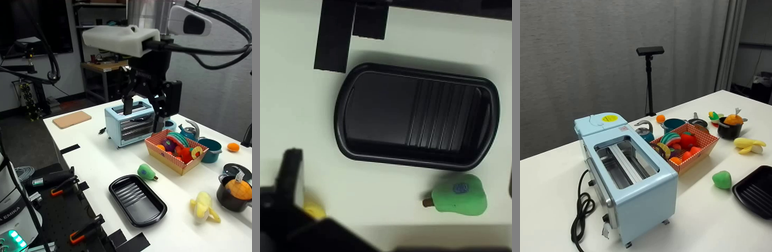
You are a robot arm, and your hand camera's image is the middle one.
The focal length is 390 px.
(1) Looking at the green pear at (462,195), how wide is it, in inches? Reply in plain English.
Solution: The width of the green pear at (462,195) is 3.3 in.
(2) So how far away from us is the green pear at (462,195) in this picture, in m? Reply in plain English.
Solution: Looking through the camera, the green pear at (462,195) is about 0.607 m away.
